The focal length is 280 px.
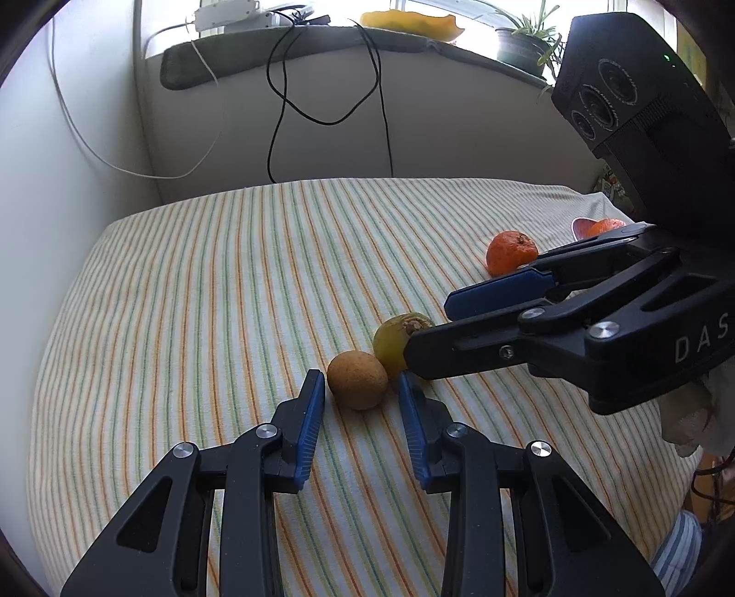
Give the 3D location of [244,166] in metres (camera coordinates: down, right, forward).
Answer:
(-0.228, -0.192, 0.394)

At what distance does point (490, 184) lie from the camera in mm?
305

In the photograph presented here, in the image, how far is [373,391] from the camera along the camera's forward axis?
4.46 inches

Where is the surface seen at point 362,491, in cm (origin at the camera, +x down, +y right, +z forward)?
(7.4, 0.0, 9.6)

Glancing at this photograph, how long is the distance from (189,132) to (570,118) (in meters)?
0.47

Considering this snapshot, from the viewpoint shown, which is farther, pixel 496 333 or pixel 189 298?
pixel 189 298

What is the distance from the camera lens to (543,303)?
7.4 cm

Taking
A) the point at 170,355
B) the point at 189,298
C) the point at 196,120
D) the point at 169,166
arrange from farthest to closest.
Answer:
the point at 169,166 → the point at 196,120 → the point at 189,298 → the point at 170,355

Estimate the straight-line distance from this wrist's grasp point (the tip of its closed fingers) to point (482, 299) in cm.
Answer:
7.4

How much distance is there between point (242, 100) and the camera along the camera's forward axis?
1.017ft

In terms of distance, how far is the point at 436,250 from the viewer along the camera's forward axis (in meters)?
0.20

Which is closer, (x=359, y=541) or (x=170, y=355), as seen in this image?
(x=359, y=541)

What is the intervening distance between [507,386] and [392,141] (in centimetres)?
46.0

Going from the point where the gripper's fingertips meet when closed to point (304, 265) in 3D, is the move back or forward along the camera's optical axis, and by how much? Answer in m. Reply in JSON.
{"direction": "forward", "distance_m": 0.049}

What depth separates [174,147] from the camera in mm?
322

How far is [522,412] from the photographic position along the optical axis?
0.394 ft

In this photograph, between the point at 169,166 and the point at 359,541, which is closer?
the point at 359,541

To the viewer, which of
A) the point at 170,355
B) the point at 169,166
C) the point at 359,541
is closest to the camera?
the point at 359,541

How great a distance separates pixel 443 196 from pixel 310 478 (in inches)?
10.37

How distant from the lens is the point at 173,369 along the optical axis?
12.2 cm

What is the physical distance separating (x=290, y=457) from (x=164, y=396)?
0.09 meters

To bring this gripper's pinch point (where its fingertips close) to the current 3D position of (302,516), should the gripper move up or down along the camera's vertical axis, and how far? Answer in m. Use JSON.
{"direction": "down", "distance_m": 0.048}

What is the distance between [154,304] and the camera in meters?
0.15

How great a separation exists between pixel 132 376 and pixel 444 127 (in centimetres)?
57.1

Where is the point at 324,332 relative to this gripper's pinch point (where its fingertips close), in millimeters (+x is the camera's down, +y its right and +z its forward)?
(-21, -20, 17)

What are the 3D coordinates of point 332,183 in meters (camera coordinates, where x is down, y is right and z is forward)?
(-0.119, -0.029, 0.256)

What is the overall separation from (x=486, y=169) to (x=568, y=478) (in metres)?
0.64
